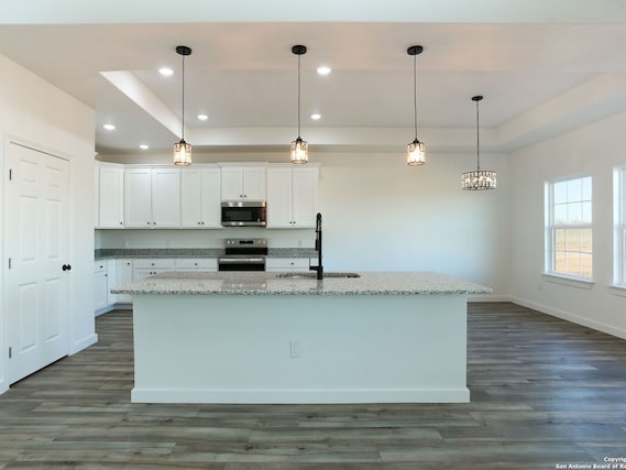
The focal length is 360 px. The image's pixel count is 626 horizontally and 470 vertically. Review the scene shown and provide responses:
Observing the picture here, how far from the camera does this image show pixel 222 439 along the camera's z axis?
213 centimetres

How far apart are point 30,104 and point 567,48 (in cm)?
430

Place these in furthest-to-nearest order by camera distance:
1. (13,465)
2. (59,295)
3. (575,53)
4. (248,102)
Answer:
(248,102)
(59,295)
(575,53)
(13,465)

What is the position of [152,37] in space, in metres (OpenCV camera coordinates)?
(-1.13, -1.38, 2.46)

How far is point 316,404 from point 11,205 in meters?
2.86

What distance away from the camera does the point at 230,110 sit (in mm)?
4684

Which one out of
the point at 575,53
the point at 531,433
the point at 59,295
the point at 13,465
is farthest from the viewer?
the point at 59,295

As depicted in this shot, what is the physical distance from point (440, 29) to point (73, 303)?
4.06m

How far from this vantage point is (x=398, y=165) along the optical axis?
6185mm

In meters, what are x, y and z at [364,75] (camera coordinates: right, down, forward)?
(0.53, -1.64, 3.71)

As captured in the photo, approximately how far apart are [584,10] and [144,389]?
13.0 ft

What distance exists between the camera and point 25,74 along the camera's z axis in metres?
2.93

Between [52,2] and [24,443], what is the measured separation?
9.09 feet

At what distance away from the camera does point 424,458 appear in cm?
199

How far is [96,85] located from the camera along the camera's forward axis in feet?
10.8

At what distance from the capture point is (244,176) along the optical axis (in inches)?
221

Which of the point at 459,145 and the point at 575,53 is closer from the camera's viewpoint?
the point at 575,53

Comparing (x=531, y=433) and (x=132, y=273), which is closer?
(x=531, y=433)

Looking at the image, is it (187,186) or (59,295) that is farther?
(187,186)

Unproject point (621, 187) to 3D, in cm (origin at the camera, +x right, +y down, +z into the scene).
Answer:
(364, -56, 441)

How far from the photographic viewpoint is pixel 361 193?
20.2 feet

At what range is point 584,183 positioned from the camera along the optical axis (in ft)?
16.3

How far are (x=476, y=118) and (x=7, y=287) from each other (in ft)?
18.8
